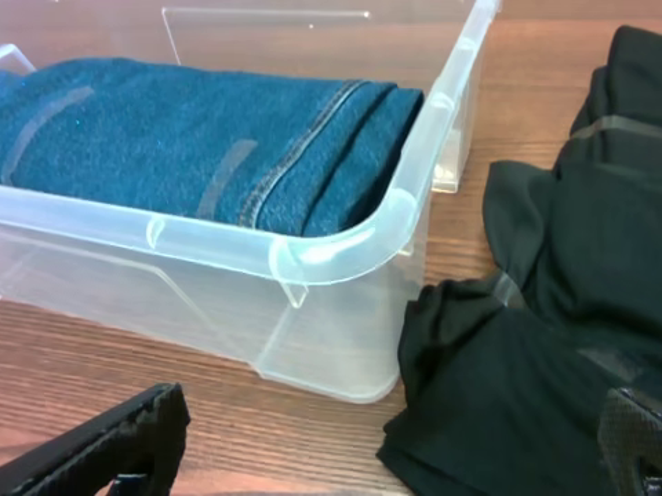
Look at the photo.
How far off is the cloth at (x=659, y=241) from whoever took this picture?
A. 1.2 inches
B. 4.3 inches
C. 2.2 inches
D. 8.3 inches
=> D
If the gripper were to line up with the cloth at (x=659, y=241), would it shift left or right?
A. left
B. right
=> B
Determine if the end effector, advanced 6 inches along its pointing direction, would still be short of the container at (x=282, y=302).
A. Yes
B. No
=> B
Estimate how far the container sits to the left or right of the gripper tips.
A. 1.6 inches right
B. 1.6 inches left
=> B
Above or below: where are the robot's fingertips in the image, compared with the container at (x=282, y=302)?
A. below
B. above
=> A
